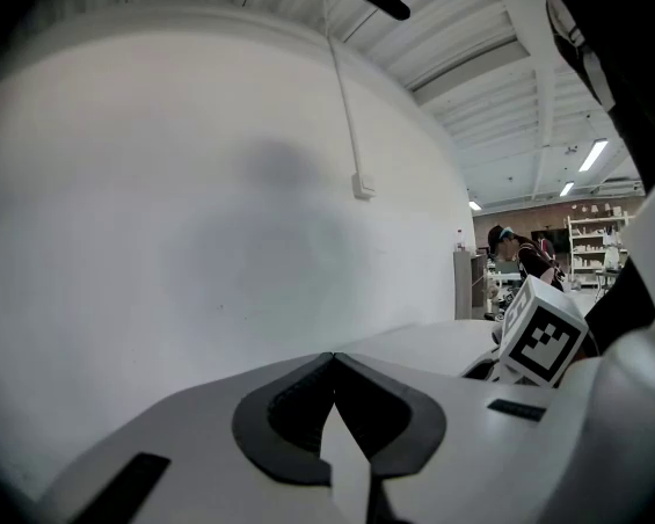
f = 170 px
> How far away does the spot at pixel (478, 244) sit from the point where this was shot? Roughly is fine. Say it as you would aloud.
Four hundred forty-three centimetres.
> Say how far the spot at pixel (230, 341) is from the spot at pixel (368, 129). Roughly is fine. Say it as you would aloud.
One hundred one centimetres.
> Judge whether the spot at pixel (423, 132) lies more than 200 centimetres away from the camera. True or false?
False.
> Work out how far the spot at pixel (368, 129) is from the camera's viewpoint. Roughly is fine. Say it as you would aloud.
Seventy-two centimetres.
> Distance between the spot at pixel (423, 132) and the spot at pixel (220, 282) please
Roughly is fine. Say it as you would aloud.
One hundred sixty-seven centimetres.
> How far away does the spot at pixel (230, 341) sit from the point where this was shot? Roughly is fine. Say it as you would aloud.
Thirty-eight centimetres.
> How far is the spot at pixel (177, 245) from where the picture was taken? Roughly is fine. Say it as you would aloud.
Thirty-four centimetres.
